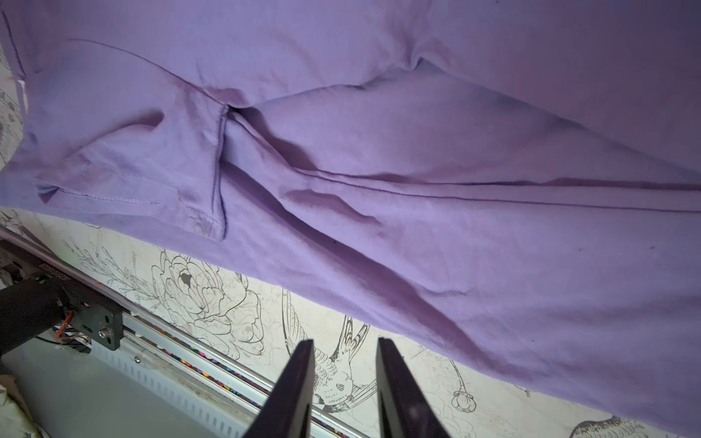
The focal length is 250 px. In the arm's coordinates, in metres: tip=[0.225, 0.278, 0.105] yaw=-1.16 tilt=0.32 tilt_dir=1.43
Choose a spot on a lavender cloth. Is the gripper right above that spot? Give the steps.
Lavender cloth: at (449, 168)
Where the gripper would land: (380, 250)
Error right in the picture ≈ 0.040 m
Error up in the picture ≈ 0.058 m
Picture right, in the arm's axes = (cos(yaw), sin(yaw)) = (cos(-1.16), sin(-1.16)) = (0.399, -0.917)
Picture up, in the arm's axes = (-sin(yaw), cos(yaw)) = (0.917, 0.399)
Move = error right × picture right + error up × picture up = 0.040 × (0.399, -0.917) + 0.058 × (0.917, 0.399) = (0.069, -0.014) m
New position = tip + move = (0.225, 0.278) + (0.069, -0.014) = (0.294, 0.264) m
Length of the move = √(0.069² + (-0.014)²) = 0.070 m
Lined up (within 0.02 m)? 0.070 ≥ 0.02, so no
